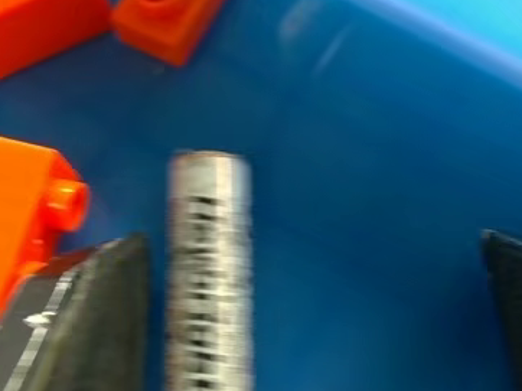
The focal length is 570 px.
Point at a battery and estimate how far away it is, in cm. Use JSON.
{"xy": [209, 383], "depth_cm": 9.4}
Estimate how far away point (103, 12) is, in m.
0.115
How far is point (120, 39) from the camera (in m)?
0.119
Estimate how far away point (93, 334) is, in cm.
7.1
